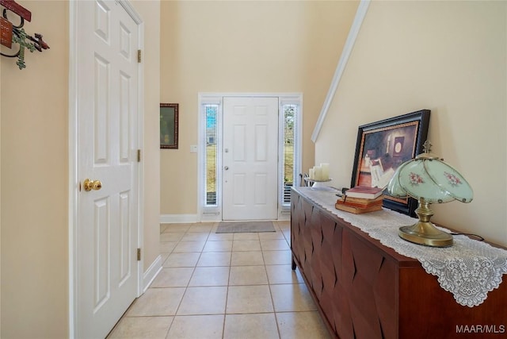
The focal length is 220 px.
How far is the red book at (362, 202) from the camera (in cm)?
110.2
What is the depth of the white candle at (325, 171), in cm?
184.5
